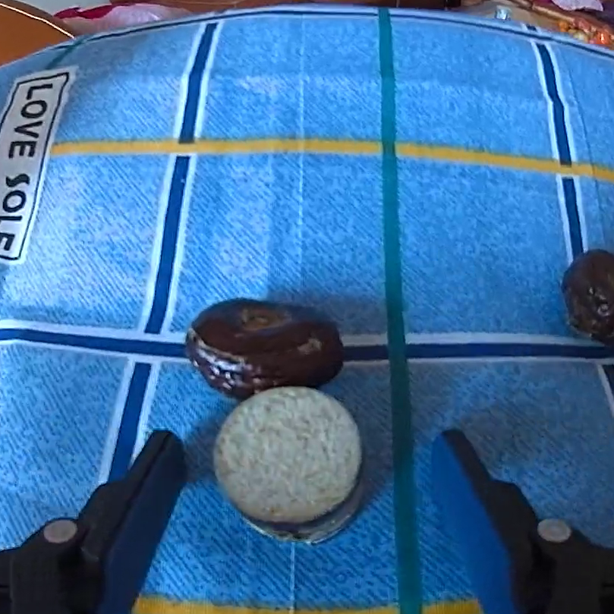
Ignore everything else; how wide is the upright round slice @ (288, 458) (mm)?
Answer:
32 millimeters
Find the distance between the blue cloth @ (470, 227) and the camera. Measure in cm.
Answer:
16.2 centimeters
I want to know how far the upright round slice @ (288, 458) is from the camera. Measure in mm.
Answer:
94 millimeters
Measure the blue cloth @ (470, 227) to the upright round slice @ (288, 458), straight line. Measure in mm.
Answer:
113 millimeters
